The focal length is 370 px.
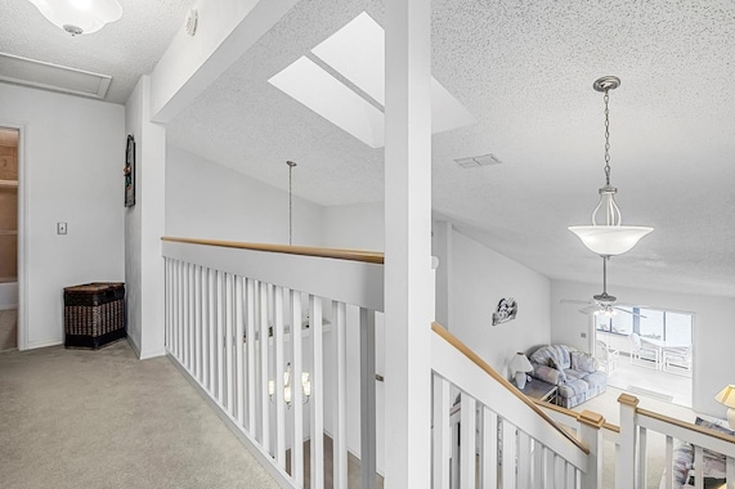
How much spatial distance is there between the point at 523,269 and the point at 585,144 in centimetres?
519

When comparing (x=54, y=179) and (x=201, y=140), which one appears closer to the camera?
(x=54, y=179)

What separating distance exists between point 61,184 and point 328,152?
2.51 metres

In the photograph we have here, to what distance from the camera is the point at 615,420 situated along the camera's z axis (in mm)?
6161

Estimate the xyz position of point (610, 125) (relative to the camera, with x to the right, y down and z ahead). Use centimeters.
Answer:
(152, -75, 231)

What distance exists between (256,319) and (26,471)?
1169mm

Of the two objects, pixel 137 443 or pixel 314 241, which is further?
pixel 314 241

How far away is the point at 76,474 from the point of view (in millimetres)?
1667

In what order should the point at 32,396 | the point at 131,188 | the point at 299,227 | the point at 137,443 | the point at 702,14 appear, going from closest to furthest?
the point at 702,14 < the point at 137,443 < the point at 32,396 < the point at 131,188 < the point at 299,227

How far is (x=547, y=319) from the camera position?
27.4ft

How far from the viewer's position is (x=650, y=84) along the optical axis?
6.34 feet

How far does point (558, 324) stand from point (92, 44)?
8.97m

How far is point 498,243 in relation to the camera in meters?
5.89

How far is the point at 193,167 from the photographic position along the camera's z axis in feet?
15.9

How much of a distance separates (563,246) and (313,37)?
4308 mm

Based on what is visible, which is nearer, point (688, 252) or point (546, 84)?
point (546, 84)

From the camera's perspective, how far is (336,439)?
133 cm

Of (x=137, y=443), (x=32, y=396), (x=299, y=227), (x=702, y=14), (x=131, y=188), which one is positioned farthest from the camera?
(x=299, y=227)

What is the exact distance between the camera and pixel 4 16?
2.26 m

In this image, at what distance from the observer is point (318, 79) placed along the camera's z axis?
3.15 m

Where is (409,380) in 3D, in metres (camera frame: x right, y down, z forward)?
(0.10, 0.33, 0.93)

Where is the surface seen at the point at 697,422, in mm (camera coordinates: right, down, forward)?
(4775, 2580, 5446)

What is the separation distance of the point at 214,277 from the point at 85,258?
2.39m
